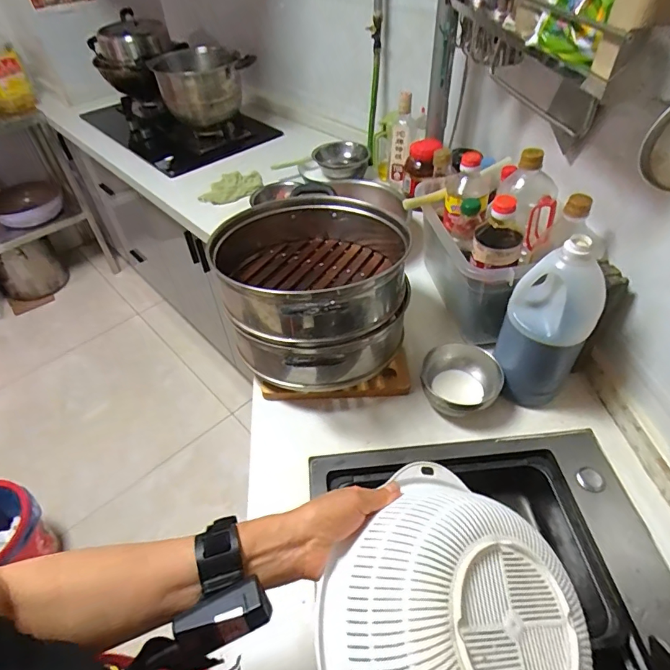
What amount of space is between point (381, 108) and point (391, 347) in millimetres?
815

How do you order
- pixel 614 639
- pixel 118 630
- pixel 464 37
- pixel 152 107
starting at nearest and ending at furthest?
pixel 118 630
pixel 614 639
pixel 464 37
pixel 152 107

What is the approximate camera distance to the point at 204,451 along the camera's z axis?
156.0 centimetres

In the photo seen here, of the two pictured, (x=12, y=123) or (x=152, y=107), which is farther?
(x=12, y=123)

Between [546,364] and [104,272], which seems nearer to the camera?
[546,364]

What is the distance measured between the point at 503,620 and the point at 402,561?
92 millimetres

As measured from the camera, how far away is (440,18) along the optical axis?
86.6cm

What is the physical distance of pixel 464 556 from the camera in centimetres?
37.2

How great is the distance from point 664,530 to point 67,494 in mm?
1696

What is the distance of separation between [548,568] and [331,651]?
205mm

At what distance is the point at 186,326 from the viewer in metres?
2.134

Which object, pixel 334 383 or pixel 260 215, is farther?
pixel 260 215

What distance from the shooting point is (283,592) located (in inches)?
23.17

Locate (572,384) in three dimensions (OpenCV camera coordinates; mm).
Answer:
(402, 83, 760)

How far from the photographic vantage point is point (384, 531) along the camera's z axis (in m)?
0.399

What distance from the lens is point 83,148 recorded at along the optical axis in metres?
1.591

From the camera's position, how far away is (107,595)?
34.1cm

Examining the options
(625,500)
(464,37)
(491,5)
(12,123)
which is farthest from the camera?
(12,123)

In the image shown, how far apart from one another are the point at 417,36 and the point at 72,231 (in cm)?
197.8

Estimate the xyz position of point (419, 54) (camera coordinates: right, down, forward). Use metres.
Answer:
(0.220, -0.736, 1.178)

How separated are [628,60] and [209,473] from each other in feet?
4.922

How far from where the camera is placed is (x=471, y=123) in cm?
106.4

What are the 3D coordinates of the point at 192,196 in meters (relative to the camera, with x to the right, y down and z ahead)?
(-0.410, -0.399, 1.295)
